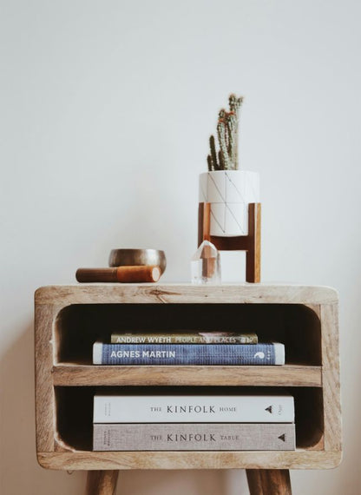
Physically, the gray book at (195, 437) is about 11.0 in in length.
Physically, the blue-gray book cover is about 10.5 in in length.
The breadth of the white ceramic planter is about 3.7 in.
The brass bowl at (138, 258) and the blue-gray book cover at (188, 354) are 7.6 in apart.
The distance from the camera to the blue-gray book cover is 41.6 in.
The actual distance between the white book at (193, 408) and the white ceramic planter at (229, 200) is close to 12.8 in.
